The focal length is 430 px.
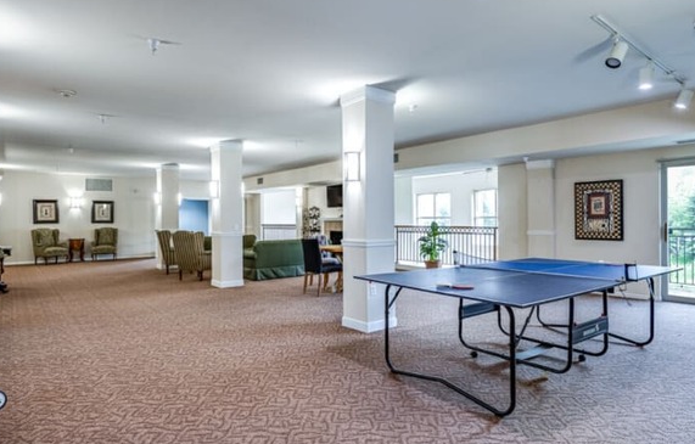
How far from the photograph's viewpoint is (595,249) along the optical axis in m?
6.57

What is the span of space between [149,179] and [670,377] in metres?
13.6

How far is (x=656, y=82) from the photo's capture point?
4252 mm

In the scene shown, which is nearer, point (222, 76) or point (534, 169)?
point (222, 76)

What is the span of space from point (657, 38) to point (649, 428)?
9.27 ft

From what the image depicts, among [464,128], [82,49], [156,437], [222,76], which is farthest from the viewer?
[464,128]

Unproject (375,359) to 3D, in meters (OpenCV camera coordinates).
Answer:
(0.24, 1.18, 3.72)

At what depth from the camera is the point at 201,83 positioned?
4.41 m

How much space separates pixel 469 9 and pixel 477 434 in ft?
8.68

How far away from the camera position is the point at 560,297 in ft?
8.75

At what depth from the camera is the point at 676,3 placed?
2.72m

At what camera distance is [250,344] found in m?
4.17

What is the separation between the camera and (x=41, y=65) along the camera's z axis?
12.8 ft

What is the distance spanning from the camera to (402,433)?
8.08ft

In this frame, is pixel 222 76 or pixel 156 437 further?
pixel 222 76

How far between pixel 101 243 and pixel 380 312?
1067 centimetres

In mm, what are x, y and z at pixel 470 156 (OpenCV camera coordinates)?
(2013, -1076, 6991)

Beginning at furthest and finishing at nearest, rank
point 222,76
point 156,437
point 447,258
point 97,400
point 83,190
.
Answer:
point 83,190
point 447,258
point 222,76
point 97,400
point 156,437

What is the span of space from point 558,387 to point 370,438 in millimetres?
1528

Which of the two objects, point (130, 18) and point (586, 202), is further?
point (586, 202)

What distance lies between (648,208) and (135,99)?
22.6 ft

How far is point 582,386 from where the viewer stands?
3.08m

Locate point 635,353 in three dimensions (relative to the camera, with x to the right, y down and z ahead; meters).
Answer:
(2.54, 1.16, 3.75)
